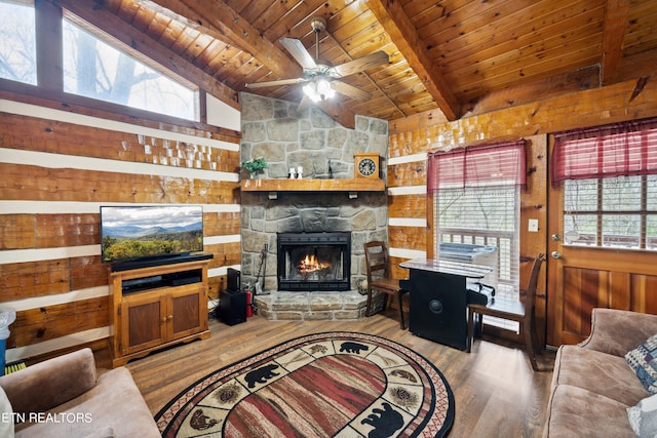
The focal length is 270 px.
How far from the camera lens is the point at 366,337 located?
9.77 feet

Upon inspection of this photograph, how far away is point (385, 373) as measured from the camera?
2.32m

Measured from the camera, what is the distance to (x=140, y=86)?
9.90 ft

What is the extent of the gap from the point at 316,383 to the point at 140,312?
70.4 inches

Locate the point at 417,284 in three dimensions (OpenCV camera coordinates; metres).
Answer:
(0.98, 0.72, 3.01)

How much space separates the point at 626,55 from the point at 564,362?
103 inches

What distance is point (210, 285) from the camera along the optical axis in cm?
355

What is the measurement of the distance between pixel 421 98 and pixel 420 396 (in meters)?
3.15

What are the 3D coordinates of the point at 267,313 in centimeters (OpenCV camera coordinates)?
(-77, 119, 345)

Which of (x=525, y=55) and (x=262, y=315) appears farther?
(x=262, y=315)

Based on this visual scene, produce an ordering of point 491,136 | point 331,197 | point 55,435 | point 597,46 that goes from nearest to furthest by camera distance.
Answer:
point 55,435 → point 597,46 → point 491,136 → point 331,197

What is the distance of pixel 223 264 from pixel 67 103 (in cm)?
227

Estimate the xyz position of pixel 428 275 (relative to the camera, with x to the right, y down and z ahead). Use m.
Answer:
(1.07, 0.60, 2.93)

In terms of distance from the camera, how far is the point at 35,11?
7.97ft

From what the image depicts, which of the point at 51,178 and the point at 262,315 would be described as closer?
the point at 51,178

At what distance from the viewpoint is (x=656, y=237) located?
226 centimetres

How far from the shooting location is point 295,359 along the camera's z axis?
8.32 ft

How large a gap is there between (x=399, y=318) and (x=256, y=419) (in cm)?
196

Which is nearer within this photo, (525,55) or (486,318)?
(525,55)

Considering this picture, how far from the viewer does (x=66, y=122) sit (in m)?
2.54

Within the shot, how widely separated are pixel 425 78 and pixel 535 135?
4.14 feet

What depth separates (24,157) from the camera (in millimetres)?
2361

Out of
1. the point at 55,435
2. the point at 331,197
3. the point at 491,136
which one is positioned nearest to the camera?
the point at 55,435
